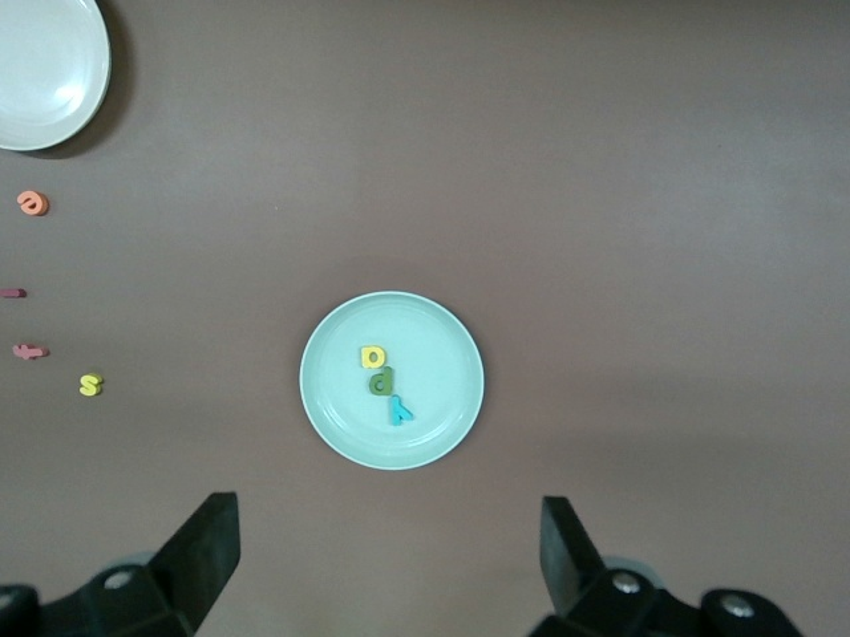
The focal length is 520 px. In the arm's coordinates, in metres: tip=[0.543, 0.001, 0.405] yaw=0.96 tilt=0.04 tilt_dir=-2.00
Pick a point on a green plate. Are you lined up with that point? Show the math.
Green plate: at (445, 345)
Spot straight below the gripper: (428, 330)
Gap right in the image ~ 0.018 m
Gap up in the image ~ -0.018 m
Image right, in the arm's axes = (cos(yaw), sin(yaw)) = (cos(0.96), sin(0.96)) = (0.574, 0.819)
Image up, in the arm's axes = (-sin(yaw), cos(yaw)) = (-0.819, 0.574)
Move = gap right * image right + gap up * image up = 0.018 * (0.574, 0.819) + (-0.018) * (-0.819, 0.574) = (0.025, 0.004) m
Goal = tip + move = (0.543, 0.001) + (0.025, 0.004) = (0.568, 0.005) m
Length of the move = sqrt(0.025**2 + 0.004**2) = 0.025 m
Lined up (within 0.02 m)? 0.025 >= 0.02, so no
